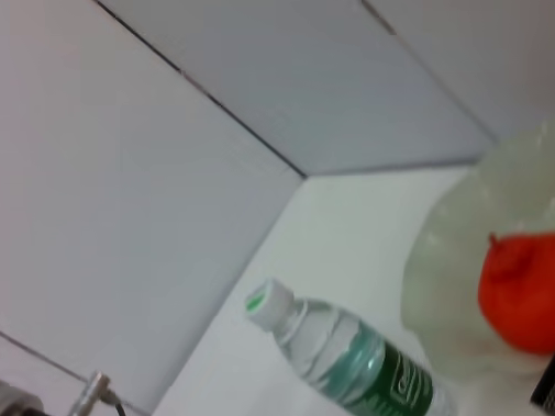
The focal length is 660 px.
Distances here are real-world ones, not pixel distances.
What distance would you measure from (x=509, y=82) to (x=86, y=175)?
0.54m

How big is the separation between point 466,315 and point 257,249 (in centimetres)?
48.1

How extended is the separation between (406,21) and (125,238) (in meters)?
0.49

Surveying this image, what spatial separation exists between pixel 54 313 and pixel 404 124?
0.50 metres

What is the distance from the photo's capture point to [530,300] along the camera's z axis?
43.5 centimetres

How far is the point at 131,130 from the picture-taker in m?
0.87

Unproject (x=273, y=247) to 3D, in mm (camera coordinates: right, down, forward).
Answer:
(-6, 55, 924)

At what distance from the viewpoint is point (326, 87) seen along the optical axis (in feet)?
2.33

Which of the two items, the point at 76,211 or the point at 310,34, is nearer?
the point at 310,34

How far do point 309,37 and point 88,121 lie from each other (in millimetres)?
342

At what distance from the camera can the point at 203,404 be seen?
31.53 inches

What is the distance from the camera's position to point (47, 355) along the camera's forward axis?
85.1 centimetres

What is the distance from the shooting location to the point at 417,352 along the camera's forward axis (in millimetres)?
563

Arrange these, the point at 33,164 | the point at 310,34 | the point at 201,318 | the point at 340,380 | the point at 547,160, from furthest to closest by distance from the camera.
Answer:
the point at 201,318 > the point at 33,164 > the point at 310,34 > the point at 547,160 > the point at 340,380

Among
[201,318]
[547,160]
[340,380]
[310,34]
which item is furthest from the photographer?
[201,318]

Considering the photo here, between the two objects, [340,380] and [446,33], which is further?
[446,33]

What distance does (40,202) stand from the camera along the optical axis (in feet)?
2.73

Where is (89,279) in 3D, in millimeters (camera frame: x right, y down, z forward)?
(-241, 92, 866)

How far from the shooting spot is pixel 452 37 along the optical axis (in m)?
0.53

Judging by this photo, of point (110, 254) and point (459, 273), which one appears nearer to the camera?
point (459, 273)

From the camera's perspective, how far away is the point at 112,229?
0.87 m

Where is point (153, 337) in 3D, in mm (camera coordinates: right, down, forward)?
(-169, 177, 908)

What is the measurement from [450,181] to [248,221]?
0.35 metres
